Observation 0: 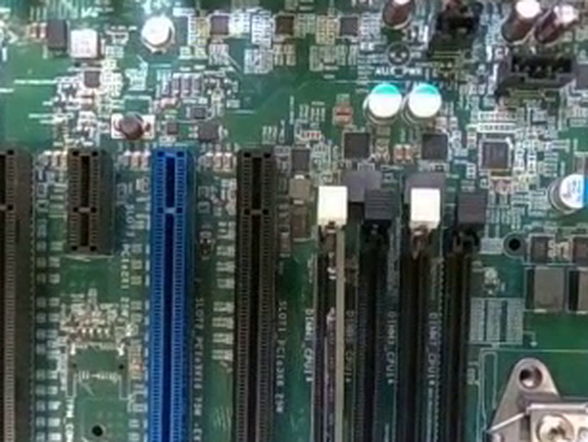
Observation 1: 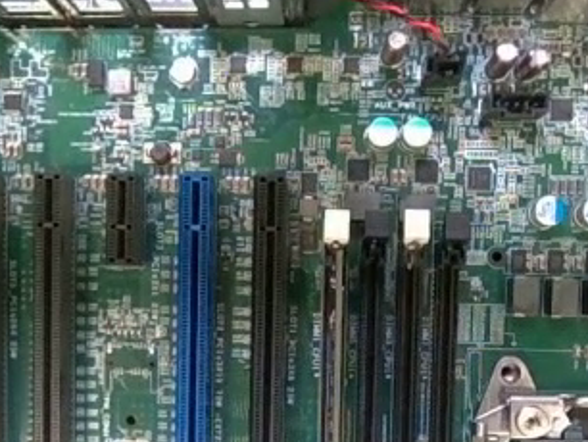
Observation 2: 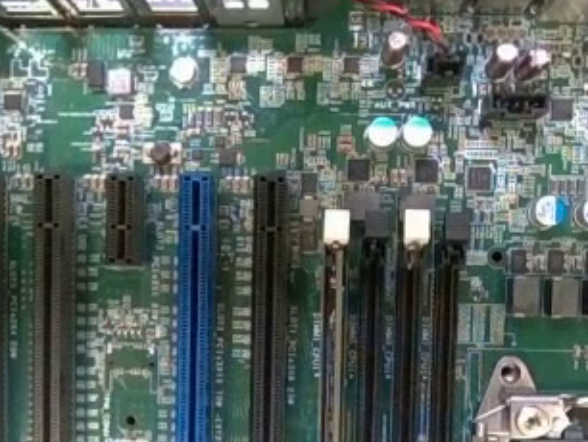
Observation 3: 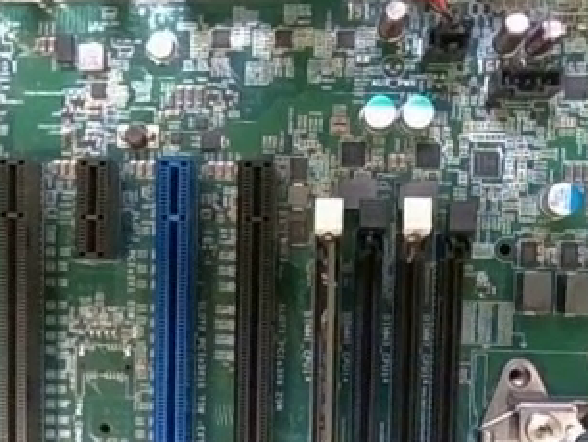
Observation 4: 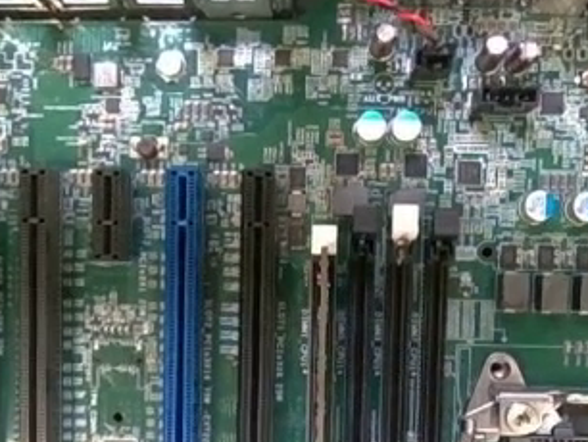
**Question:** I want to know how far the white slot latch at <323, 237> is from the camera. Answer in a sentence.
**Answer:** The camera sees the white slot latch at <323, 237> at a depth of 7.8 inches.

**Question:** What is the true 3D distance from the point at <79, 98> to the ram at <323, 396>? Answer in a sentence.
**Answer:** From the point at <79, 98> to the ram at <323, 396> it is 4.3 inches.

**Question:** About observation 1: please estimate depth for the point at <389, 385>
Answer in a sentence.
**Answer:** The distance between the lens and the point at <389, 385> is 8.2 inches.

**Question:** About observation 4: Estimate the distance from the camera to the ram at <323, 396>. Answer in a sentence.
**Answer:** The distance from the camera to the ram at <323, 396> is 8.1 inches.

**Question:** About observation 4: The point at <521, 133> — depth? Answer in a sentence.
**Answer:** The point at <521, 133> has a depth from the camera of 8.4 inches.

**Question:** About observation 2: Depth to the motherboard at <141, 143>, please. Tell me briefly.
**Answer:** The motherboard at <141, 143> is at a depth of 8.6 inches.

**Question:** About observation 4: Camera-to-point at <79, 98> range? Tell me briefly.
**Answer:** The depth of the point at <79, 98> is 8.6 inches.

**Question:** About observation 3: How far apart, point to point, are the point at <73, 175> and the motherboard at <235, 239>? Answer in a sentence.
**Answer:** The point at <73, 175> and the motherboard at <235, 239> sit about 1.8 inches from each other.

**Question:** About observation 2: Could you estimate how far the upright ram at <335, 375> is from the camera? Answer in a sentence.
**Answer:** The distance between the lens and the upright ram at <335, 375> is 8.2 inches.

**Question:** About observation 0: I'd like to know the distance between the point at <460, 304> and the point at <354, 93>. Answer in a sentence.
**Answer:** The estimated distance from the point at <354, 93> to the point at <460, 304> is 2.3 inches.

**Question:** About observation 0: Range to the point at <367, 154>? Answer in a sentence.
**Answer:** The range from the camera to the point at <367, 154> is 7.4 inches.

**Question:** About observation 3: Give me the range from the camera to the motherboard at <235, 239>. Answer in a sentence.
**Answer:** From where the picture was taken, the motherboard at <235, 239> is about 7.7 inches away.

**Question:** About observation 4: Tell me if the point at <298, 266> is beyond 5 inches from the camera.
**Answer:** Yes.

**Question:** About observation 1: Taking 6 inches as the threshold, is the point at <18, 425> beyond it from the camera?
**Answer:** Yes.

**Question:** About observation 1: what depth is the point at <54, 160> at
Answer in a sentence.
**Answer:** The point at <54, 160> lies at roughly 8.6 inches from the camera.

